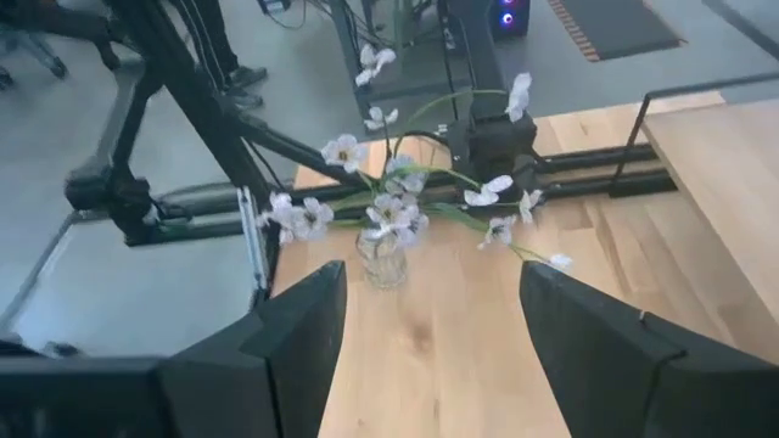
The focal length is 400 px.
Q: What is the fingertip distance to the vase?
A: 44.4 cm
